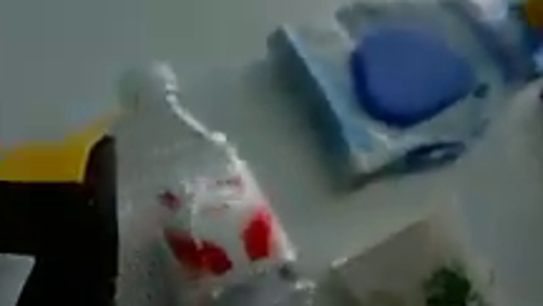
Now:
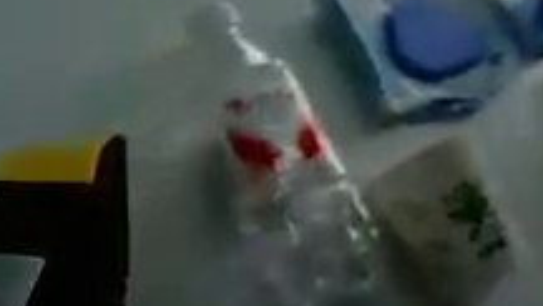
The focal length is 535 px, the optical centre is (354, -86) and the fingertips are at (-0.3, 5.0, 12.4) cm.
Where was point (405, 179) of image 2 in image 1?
[378, 264]
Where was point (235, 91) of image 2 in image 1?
[171, 180]
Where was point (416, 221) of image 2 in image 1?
out of view
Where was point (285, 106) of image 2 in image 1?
[229, 197]
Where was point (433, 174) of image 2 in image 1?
[410, 258]
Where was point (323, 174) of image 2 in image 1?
[276, 272]
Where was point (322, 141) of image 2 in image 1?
[275, 231]
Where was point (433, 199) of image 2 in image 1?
[410, 286]
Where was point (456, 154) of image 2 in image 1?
[435, 230]
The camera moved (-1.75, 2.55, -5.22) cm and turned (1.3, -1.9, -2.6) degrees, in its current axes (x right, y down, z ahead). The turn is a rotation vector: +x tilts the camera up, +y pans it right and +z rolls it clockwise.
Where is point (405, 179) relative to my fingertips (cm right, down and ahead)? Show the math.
In image 1: (378, 264)
Lens distortion: too large to triangulate
Depth: about 24.8 cm
Right of the camera: about 2.6 cm
Down from the camera: about 13.5 cm
Offset = (right, down, depth) - fingertips = (2.6, 13.5, 24.8) - (-0.3, 5.0, 12.4) = (2.9, 8.5, 12.4) cm
Between the fingers? no
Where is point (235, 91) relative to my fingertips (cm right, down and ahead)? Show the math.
In image 1: (171, 180)
Lens distortion: too large to triangulate
Depth: about 24.4 cm
Right of the camera: about -5.8 cm
Down from the camera: about 8.6 cm
Offset = (right, down, depth) - fingertips = (-5.8, 8.6, 24.4) - (-0.3, 5.0, 12.4) = (-5.5, 3.6, 12.0) cm
Between the fingers? no
